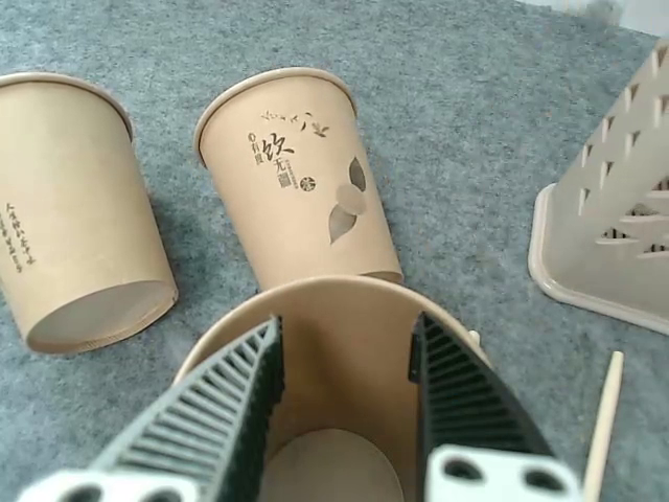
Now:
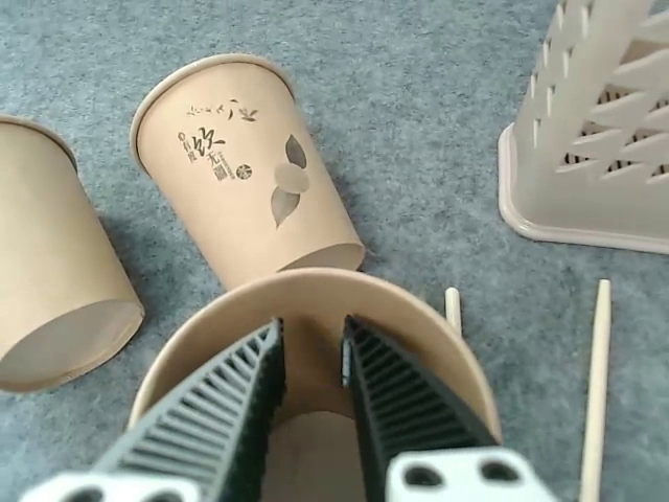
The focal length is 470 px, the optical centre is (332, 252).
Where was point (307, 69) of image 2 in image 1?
[364, 92]
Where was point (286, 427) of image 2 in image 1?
[298, 437]
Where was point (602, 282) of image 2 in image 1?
[616, 354]
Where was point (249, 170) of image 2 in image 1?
[312, 184]
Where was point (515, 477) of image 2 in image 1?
on the gripper
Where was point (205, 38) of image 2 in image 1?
[269, 41]
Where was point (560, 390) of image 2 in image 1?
[562, 450]
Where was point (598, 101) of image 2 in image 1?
[656, 188]
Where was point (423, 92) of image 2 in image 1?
[471, 137]
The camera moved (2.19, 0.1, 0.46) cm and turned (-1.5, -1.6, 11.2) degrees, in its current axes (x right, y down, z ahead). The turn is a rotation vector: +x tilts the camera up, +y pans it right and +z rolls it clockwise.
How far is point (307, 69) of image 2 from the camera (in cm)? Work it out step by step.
Match in image 1: (364, 92)
Lens distortion: small
Without the rotation = (364, 92) rotated by (1.5, 1.6, -11.2) degrees = (344, 73)
Shift in x = 344 - 307 = 37 px
Pixels from centre = 344 - 332 = 12 px
Depth = (focal length * move right - pixels from centre * move ahead) / shift = (470 * 2.19 - 12 * 0.46) / 37 = (1029.3 - 5.52) / 37 = 1023.78 / 37 = 27.7 cm
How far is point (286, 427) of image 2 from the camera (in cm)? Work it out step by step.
Match in image 1: (298, 437)
Lens distortion: small
Without the rotation = (298, 437) rotated by (1.5, 1.6, -11.2) degrees = (346, 425)
Shift in x = 346 - 286 = 60 px
Pixels from centre = 346 - 332 = 14 px
Depth = (focal length * move right - pixels from centre * move ahead) / shift = (470 * 2.19 - 14 * 0.46) / 60 = (1029.3 - 6.44) / 60 = 1022.86 / 60 = 17.0 cm
